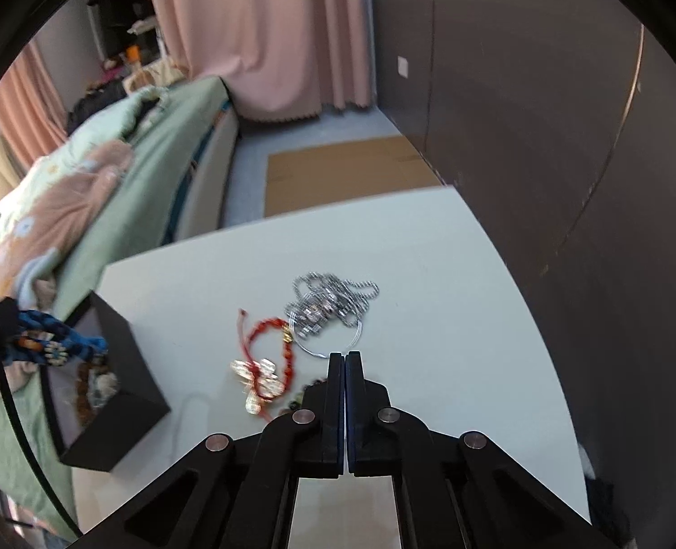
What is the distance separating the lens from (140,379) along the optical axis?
16.8cm

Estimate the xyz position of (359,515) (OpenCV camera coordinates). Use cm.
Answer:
(1.3, 15.2, 12.6)

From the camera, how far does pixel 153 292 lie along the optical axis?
24.9 cm

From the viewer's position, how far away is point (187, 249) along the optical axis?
0.28 meters

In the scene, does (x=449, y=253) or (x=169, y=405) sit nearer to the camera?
(x=169, y=405)

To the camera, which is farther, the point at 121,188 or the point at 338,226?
the point at 121,188

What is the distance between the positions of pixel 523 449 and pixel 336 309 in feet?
0.59

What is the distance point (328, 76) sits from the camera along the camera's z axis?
1.24m

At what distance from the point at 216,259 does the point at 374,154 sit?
3.503 ft

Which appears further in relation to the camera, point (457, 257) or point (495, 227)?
point (495, 227)

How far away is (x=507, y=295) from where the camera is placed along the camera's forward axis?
202mm

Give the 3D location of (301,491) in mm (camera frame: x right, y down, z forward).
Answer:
(-25, 140, 139)

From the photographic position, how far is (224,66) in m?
1.04

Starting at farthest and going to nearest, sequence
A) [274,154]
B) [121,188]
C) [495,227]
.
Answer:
[274,154]
[495,227]
[121,188]

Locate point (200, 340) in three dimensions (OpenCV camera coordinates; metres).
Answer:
(-0.117, 0.055, 0.212)

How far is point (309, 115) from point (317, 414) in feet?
5.66

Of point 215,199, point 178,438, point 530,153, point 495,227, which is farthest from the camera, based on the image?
point 215,199

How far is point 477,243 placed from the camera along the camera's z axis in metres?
0.24

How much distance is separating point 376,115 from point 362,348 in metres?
1.59

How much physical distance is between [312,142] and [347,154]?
0.784 feet

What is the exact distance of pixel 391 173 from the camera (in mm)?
1055

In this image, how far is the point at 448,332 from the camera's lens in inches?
7.60

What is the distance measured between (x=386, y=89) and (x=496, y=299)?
1476mm
